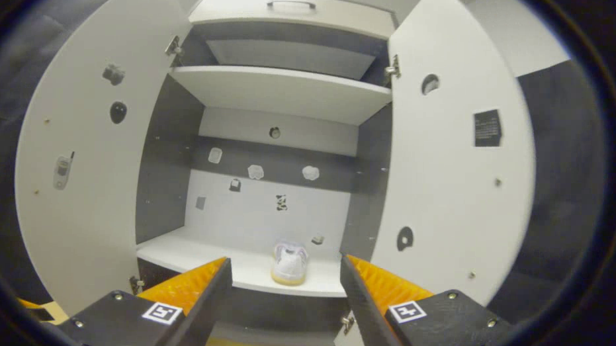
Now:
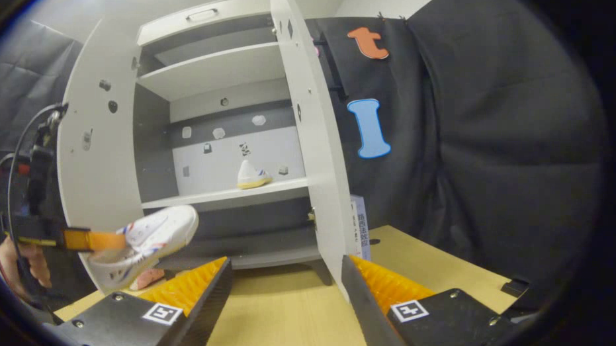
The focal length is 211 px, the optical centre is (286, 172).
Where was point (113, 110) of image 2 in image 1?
[117, 119]
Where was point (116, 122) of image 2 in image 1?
[119, 136]
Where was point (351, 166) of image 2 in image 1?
hidden
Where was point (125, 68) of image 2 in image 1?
[158, 50]
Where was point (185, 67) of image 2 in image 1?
[246, 76]
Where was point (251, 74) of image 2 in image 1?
[324, 110]
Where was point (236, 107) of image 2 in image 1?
[288, 146]
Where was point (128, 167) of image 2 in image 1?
[124, 206]
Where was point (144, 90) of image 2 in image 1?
[176, 87]
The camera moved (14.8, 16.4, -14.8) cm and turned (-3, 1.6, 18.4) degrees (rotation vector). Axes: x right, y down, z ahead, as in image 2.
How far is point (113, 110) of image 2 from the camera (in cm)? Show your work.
Match in image 1: (117, 119)
Lens distortion: too large to triangulate
Estimated depth ≈ 38.7 cm
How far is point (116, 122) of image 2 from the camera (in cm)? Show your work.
Match in image 1: (119, 136)
Lens distortion: too large to triangulate
Estimated depth ≈ 40.4 cm
